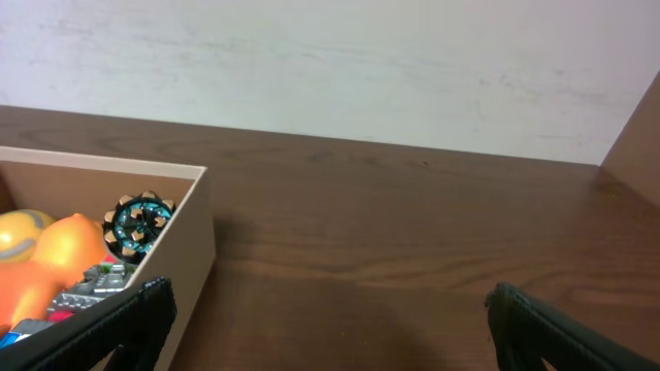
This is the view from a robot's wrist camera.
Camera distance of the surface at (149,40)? 536 mm.
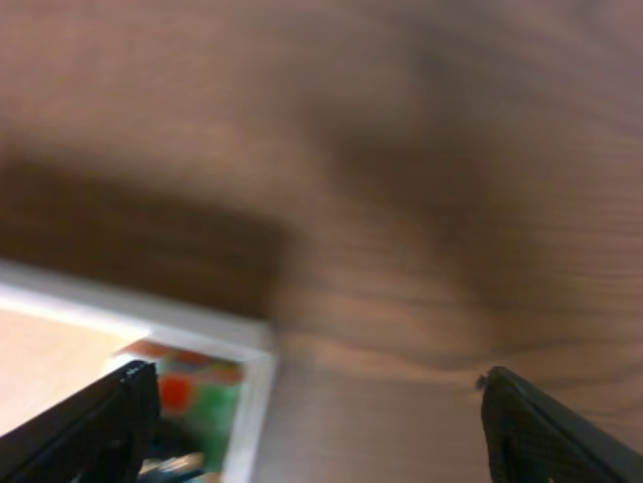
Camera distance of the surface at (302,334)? 246 mm.
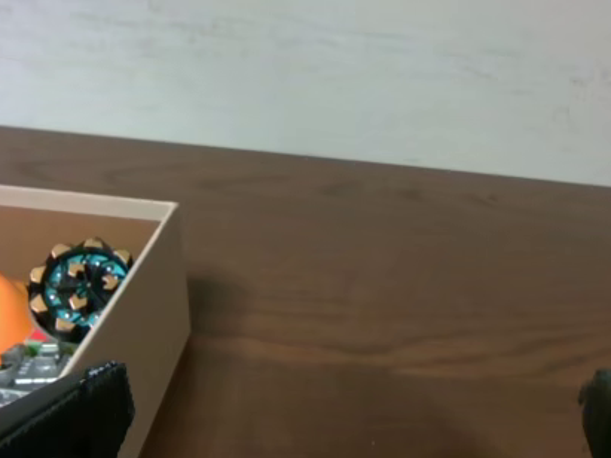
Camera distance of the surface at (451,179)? 572 mm.
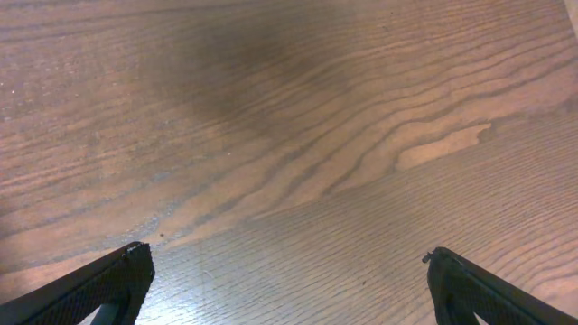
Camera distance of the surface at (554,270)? 308 mm.
